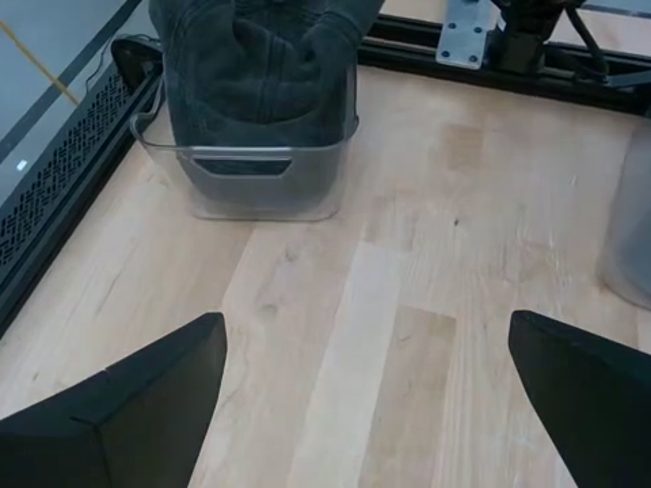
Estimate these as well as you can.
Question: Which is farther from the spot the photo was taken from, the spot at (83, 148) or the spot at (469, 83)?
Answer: spot at (83, 148)

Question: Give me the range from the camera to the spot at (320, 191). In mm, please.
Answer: 364

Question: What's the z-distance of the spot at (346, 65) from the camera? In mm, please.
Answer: 345

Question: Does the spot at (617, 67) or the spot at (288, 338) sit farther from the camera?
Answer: spot at (617, 67)

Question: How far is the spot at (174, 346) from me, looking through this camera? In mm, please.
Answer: 85

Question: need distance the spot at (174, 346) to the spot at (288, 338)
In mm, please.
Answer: 269

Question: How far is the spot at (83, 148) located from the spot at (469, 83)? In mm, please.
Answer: 711

